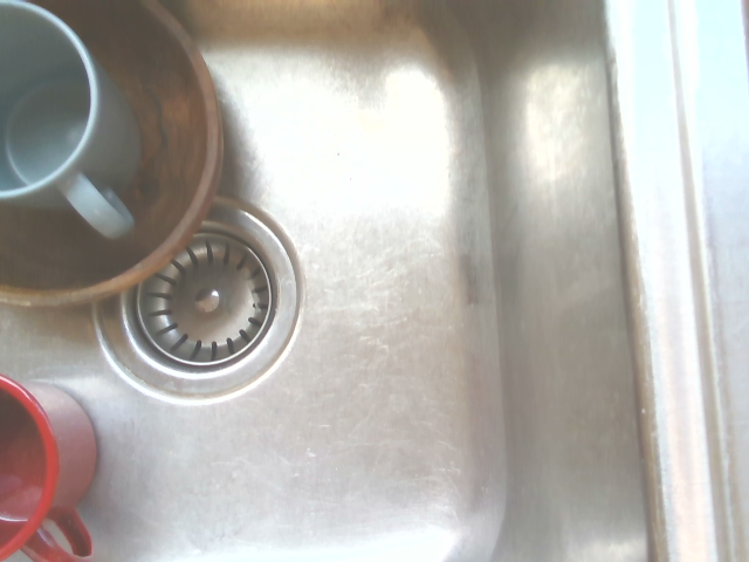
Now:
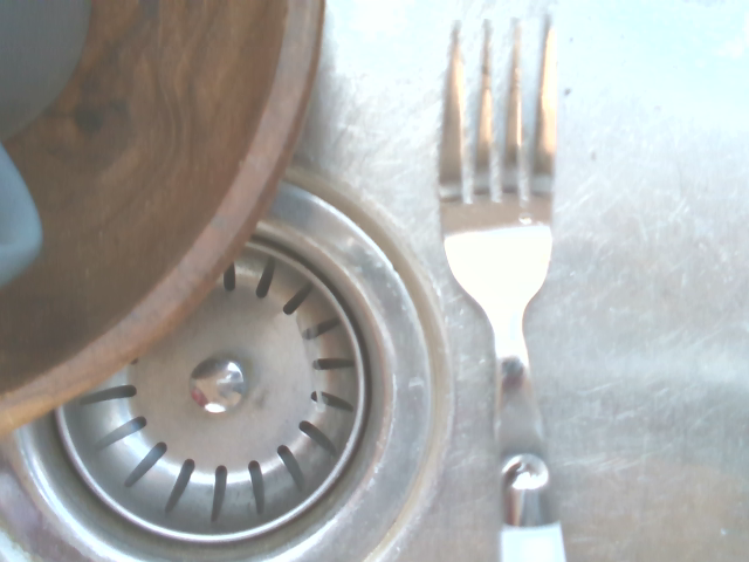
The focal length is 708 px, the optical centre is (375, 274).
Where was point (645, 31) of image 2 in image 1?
[363, 127]
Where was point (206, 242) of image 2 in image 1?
[188, 215]
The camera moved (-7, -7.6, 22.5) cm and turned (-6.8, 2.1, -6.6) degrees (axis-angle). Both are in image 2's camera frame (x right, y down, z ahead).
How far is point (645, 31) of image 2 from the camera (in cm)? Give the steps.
In image 1: (363, 127)
Lens distortion: small
Corrected for the turn = (363, 127) rotated by (6.8, -2.1, 6.6) degrees = (359, 35)
Shift in x = 359 - 645 = -286 px
Pixels from centre = 359 - 375 = -16 px
Depth = (focal length × move right - pixels from centre × move ahead) / shift = (708 × (-7) - (-16) × 22.5) / (-286) = (-4956 - (-360)) / (-286) = -4596 / (-286) = 16.1 cm
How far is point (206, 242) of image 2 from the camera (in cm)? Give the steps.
In image 1: (188, 215)
Lens distortion: small
Corrected for the turn = (188, 215) rotated by (6.8, -2.1, 6.6) degrees = (169, 105)
Shift in y = 105 - 242 = -137 px
Pixels from centre = 105 - 274 = -169 px
Depth = (focal length × move down - pixels from centre × move ahead) / shift = (708 × (-7.6) - (-169) × 22.5) / (-137) = (-5380.8 - (-3802.5)) / (-137) = -1578.3 / (-137) = 11.5 cm
